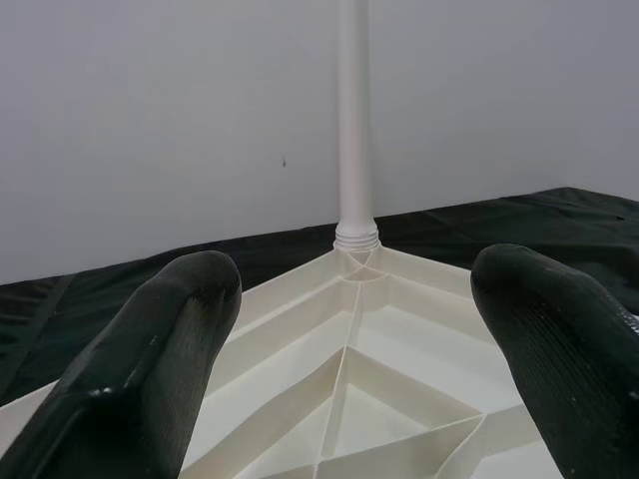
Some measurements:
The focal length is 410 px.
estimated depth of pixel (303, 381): 25.2 centimetres
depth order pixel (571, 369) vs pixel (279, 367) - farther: pixel (279, 367)
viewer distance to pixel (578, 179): 83.6 centimetres
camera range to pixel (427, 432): 21.9 centimetres
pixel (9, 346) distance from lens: 37.6 centimetres
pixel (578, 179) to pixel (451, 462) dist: 81.1 centimetres
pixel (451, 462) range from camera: 21.5 centimetres
